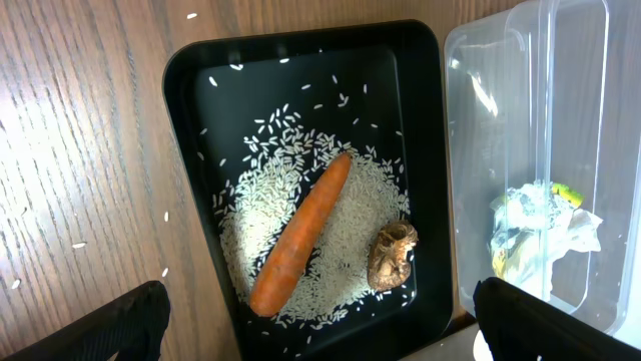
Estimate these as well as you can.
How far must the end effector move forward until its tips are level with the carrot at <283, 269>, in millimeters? around 109 millimeters
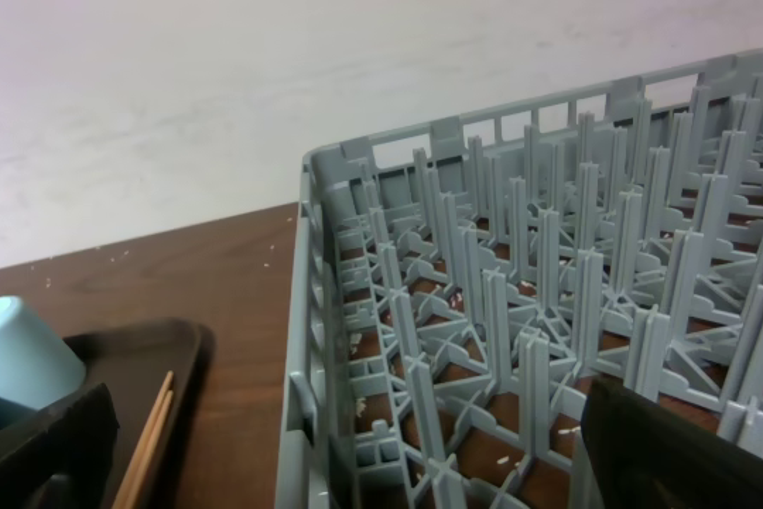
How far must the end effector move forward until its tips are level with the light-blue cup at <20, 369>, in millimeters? around 201 millimeters
